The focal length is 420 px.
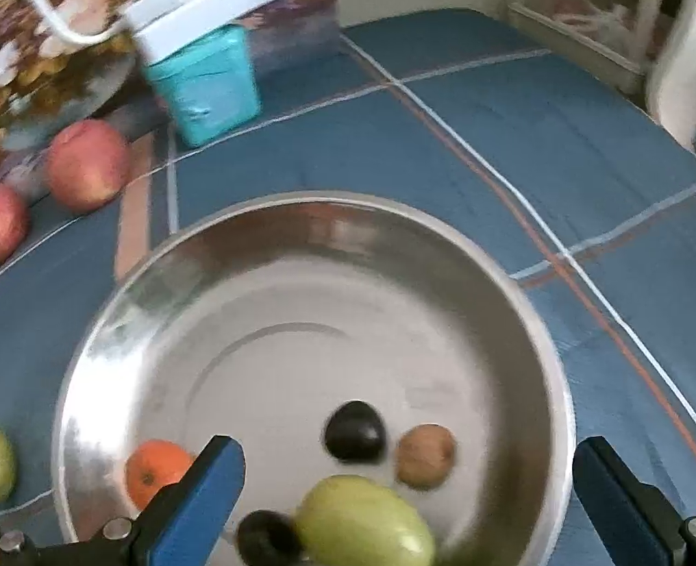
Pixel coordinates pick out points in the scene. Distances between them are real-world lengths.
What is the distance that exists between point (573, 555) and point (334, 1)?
45.2 cm

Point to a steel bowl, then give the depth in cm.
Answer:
[477, 292], 17.4 cm

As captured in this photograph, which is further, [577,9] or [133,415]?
[577,9]

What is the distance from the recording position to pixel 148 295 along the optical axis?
20.6cm

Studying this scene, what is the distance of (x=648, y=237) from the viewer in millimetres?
204

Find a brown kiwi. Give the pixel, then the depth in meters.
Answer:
(425, 456), 0.143 meters

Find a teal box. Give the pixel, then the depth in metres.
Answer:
(206,83), 0.283 metres

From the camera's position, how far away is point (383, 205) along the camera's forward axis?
201 millimetres

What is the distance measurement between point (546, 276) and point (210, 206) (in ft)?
0.68

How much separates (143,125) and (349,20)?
0.26 m

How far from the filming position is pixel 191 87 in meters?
0.28

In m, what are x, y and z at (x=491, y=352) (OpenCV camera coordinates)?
(0.060, 0.029, 0.168)

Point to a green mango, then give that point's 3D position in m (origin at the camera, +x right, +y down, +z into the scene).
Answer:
[367,535], at (0.004, 0.080, 0.116)

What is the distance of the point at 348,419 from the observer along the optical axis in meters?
0.16

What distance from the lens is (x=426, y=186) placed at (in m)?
0.25

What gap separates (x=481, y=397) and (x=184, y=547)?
0.435 ft

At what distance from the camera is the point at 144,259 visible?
207 mm

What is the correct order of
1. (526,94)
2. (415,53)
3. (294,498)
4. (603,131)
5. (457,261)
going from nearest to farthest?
(294,498), (457,261), (603,131), (526,94), (415,53)

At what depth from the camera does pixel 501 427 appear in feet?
0.50

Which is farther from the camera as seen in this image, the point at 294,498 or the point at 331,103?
the point at 331,103

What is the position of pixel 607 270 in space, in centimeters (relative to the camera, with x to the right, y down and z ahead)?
(13.9, -1.0, 19.5)
